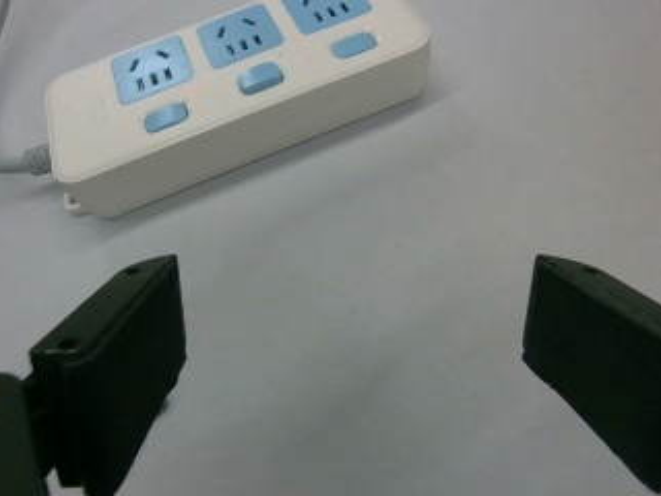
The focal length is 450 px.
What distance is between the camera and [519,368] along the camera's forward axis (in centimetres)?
15.1

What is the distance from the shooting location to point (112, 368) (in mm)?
68

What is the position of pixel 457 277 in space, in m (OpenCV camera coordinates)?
(0.047, 0.011, 0.168)

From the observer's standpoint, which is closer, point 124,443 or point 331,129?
point 124,443

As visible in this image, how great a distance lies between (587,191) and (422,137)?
70 millimetres

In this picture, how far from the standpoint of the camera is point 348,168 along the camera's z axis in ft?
0.646

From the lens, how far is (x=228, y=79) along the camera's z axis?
0.187 metres

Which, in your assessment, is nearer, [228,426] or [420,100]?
[228,426]

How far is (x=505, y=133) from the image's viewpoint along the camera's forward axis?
197mm

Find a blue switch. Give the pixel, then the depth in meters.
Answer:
(261,79), 0.181 meters

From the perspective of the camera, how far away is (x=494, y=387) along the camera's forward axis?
0.489 ft

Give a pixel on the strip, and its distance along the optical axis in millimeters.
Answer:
(234, 102), 181 millimeters

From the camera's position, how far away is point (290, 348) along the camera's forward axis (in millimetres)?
162

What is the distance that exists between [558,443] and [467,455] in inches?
1.11

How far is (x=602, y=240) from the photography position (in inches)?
6.67

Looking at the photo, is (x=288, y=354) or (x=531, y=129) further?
(x=531, y=129)

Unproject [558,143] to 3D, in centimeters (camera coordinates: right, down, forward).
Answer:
(9.7, -4.4, 19.2)

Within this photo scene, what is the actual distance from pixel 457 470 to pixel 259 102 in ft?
0.492

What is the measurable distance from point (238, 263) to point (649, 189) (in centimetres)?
16.5
